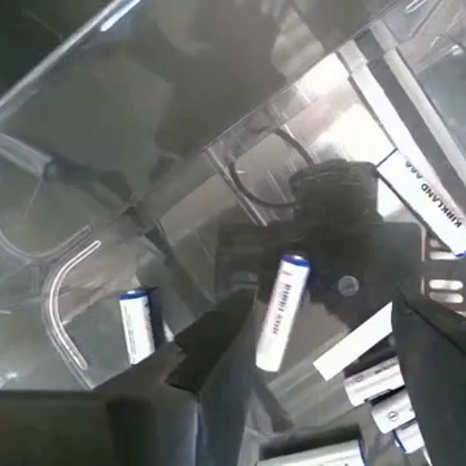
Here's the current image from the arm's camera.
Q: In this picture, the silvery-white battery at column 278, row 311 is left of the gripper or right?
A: left
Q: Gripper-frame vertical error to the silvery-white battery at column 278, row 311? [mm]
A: down 29
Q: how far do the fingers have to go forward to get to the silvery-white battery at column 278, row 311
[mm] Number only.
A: 46
